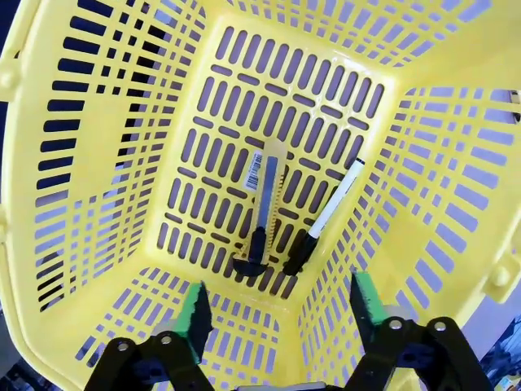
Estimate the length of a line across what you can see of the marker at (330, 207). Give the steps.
Real span ≈ 13.6 cm
Opposite edges: (287, 274), (362, 161)
Apparent span = √((362 - 287)² + (274 - 161)²) = 136 px
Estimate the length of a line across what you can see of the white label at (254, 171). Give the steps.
Real span ≈ 3.9 cm
Opposite edges: (249, 190), (261, 152)
Apparent span = √((261 - 249)² + (190 - 152)²) = 40 px
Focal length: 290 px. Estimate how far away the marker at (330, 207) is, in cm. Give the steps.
Depth = focal length × real span / apparent span = 290 × 13.6 / 136 = 29.0 cm
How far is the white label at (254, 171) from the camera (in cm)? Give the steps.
Depth = focal length × real span / apparent span = 290 × 3.9 / 40 = 28.3 cm
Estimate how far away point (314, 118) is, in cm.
26.3
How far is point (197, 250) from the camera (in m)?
0.32
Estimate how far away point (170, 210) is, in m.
0.31
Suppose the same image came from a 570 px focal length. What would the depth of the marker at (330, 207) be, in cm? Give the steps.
Depth = focal length × real span / apparent span = 570 × 13.6 / 136 = 57.0 cm
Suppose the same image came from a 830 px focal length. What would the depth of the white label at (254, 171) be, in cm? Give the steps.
Depth = focal length × real span / apparent span = 830 × 3.9 / 40 = 80.9 cm
